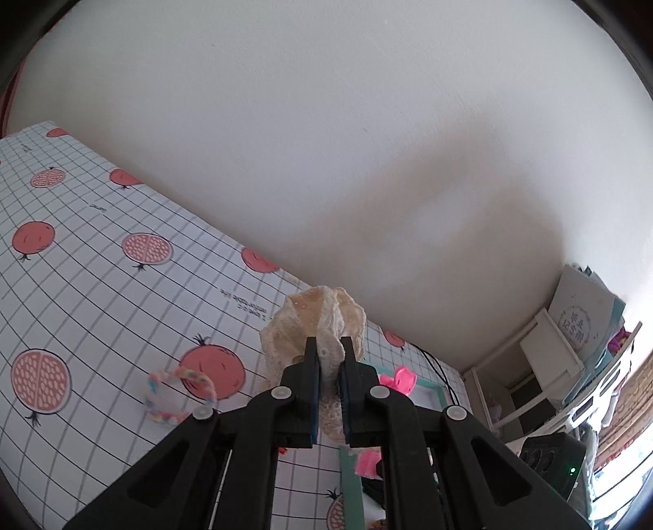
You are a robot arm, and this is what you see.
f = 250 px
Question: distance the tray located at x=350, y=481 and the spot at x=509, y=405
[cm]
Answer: 78.9 cm

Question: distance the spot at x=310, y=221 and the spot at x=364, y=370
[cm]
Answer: 36.0 cm

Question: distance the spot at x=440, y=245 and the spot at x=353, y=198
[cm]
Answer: 18.8 cm

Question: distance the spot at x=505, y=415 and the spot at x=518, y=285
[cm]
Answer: 44.9 cm

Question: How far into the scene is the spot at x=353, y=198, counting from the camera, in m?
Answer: 0.398 m

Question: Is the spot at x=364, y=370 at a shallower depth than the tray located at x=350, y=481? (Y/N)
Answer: Y

